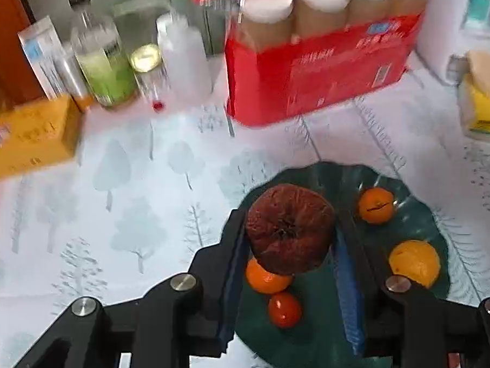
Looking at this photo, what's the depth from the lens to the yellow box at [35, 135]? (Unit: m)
0.395 m

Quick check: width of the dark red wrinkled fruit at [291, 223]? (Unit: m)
0.031 m

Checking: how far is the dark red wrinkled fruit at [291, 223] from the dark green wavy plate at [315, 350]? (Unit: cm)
23.7 cm

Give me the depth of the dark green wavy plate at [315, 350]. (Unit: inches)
10.5 in

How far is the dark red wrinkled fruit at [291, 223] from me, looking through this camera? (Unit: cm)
10.8 cm

